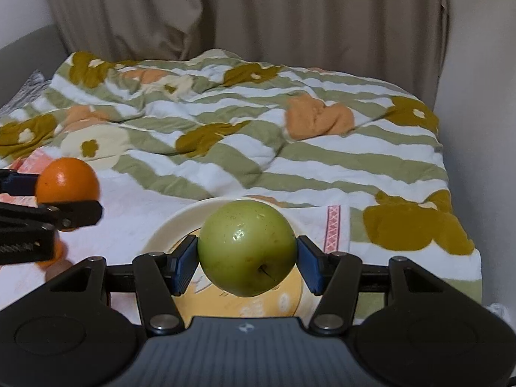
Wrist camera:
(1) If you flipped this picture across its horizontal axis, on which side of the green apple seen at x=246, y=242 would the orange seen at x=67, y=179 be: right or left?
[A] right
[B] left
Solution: [B] left
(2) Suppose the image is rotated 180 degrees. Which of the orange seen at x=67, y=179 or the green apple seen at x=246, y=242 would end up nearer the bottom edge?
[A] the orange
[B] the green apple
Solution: [A] the orange
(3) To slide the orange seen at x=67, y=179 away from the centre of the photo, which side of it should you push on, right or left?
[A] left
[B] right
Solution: [B] right
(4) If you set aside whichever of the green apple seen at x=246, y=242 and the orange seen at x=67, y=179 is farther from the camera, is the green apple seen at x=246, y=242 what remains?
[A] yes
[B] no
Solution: [A] yes
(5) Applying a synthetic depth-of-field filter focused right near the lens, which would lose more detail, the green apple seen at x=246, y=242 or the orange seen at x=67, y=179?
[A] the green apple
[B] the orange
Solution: [B] the orange
